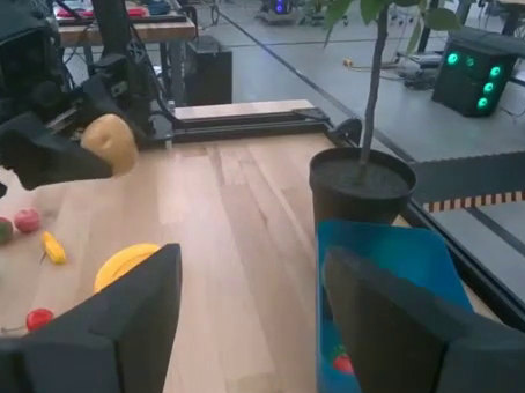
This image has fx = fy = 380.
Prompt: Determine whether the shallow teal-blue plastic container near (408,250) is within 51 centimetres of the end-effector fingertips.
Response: yes

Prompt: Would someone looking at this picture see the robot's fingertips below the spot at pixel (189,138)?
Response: Yes.

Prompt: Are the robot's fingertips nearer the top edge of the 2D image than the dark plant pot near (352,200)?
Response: No.

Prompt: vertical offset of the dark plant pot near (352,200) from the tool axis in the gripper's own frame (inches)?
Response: The up/down move of the end effector in its own frame that lines it up with the dark plant pot near (352,200) is 3.1 inches down.

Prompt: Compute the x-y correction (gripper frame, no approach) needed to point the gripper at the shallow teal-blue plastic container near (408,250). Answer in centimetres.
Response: You'd move 19.7 centimetres to the right and 13.5 centimetres down.

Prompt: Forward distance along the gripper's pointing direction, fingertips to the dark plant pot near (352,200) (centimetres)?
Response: 28.0 centimetres from the fingertips.

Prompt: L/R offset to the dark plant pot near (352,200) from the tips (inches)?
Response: Estimate: 5.1 inches to the right.

